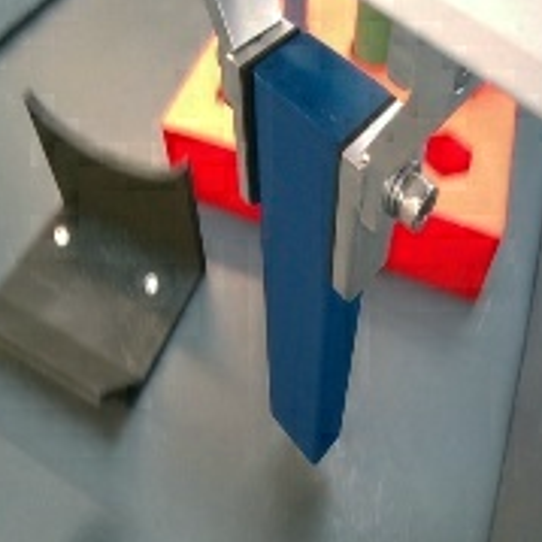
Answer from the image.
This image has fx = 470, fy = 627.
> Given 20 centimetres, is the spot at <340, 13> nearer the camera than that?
no
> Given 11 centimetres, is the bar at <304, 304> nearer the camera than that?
no
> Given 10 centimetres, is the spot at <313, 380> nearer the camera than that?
no
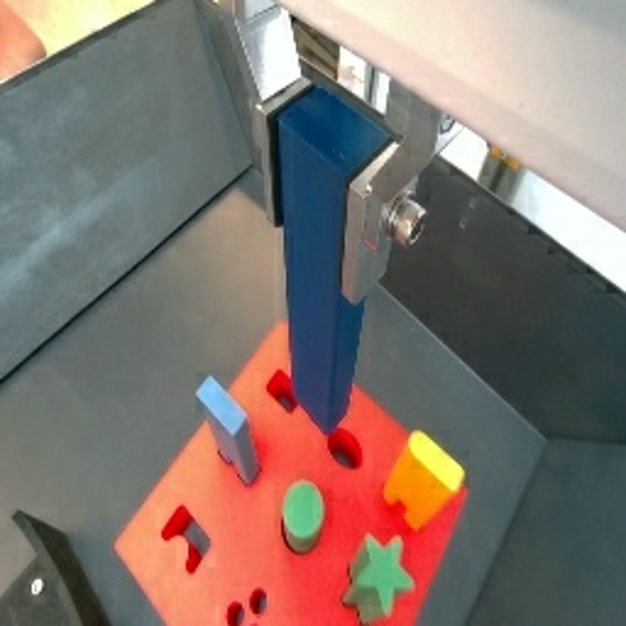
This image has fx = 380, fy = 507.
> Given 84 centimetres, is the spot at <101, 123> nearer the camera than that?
yes
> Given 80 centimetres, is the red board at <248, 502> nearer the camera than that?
yes
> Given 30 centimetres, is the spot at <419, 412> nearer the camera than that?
no
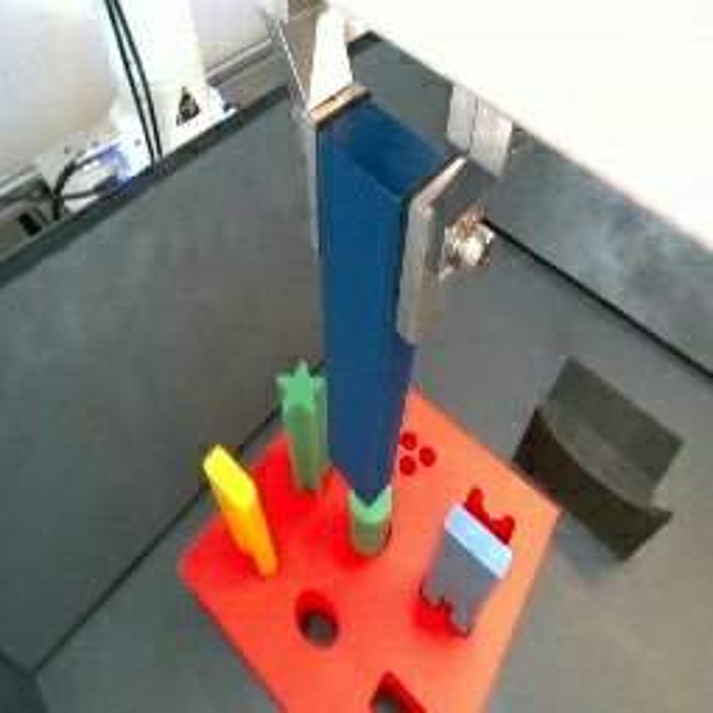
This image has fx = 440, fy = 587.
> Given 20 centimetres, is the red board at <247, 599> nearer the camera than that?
no
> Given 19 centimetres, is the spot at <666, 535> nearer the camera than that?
no
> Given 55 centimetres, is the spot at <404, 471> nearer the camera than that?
yes
